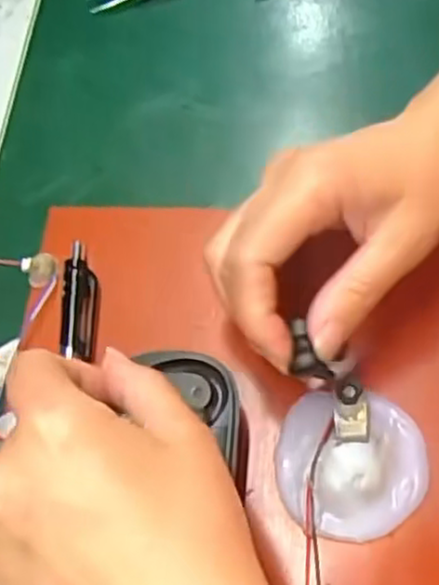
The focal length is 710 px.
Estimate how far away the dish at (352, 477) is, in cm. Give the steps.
Endpoints: (275, 467), (428, 467)
True span ≈ 6.3 cm
Span in the image = 428 - 275 = 153 px
Depth = focal length × true span / span in the image = 710 × 6.3 / 153 = 29.2 cm
